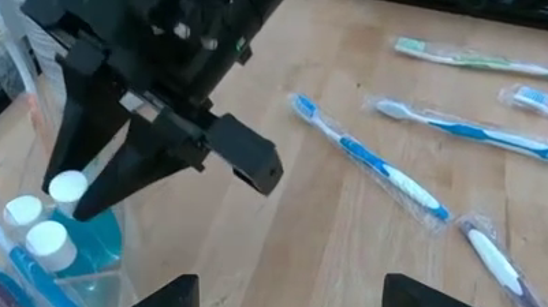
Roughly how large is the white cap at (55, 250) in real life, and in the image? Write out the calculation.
True span ≈ 2.9 cm
Endpoints: (34, 225), (69, 265)
Apparent span = √((69 - 34)² + (265 - 225)²) = 53 px
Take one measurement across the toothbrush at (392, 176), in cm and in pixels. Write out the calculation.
True span ≈ 19.2 cm
Endpoints: (291, 98), (448, 219)
Apparent span = √((448 - 291)² + (219 - 98)²) = 198 px
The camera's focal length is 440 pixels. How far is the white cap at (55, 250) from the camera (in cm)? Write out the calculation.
Distance from the camera = focal length × true span / apparent span = 440 × 2.9 / 53 = 24.1 cm
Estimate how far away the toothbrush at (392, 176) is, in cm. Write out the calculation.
Distance from the camera = focal length × true span / apparent span = 440 × 19.2 / 198 = 42.7 cm
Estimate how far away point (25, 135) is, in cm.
42.5
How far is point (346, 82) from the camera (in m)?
0.480
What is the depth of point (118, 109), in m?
0.271
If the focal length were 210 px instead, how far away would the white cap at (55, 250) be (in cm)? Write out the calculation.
Distance from the camera = focal length × true span / apparent span = 210 × 2.9 / 53 = 11.5 cm
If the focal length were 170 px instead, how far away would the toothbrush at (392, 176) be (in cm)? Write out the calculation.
Distance from the camera = focal length × true span / apparent span = 170 × 19.2 / 198 = 16.5 cm
